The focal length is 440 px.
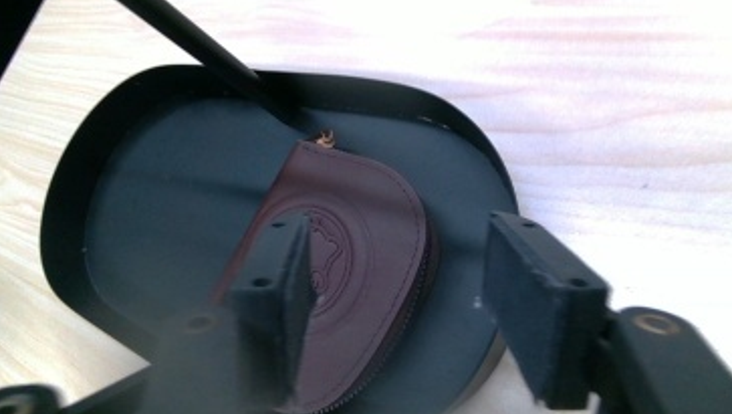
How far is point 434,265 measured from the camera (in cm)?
18.0

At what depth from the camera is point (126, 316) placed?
25.6cm

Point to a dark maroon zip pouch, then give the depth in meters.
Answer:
(357, 271), 0.170 meters

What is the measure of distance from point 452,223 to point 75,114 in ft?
1.102

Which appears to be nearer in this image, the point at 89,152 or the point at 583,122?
the point at 583,122

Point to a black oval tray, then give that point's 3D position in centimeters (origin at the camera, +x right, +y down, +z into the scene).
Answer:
(93, 198), at (-19.1, -0.6, 30.4)

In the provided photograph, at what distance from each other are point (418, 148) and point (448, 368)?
9.8cm

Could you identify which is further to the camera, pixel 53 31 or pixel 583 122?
pixel 53 31

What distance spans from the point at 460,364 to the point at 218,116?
20.6 cm

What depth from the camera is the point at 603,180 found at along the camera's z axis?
0.560ft

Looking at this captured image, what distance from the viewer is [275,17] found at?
0.947ft

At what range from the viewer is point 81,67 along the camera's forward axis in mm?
380

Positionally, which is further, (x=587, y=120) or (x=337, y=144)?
(x=337, y=144)

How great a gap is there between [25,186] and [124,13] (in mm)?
169

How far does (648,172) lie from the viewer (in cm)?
16.5

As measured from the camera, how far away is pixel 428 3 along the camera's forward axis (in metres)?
0.238

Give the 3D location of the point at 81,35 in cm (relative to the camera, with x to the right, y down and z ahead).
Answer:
(-26.1, -15.8, 40.1)

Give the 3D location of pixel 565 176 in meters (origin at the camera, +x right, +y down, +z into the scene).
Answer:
(0.080, -0.012, 0.177)

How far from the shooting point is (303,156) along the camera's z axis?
19.5cm
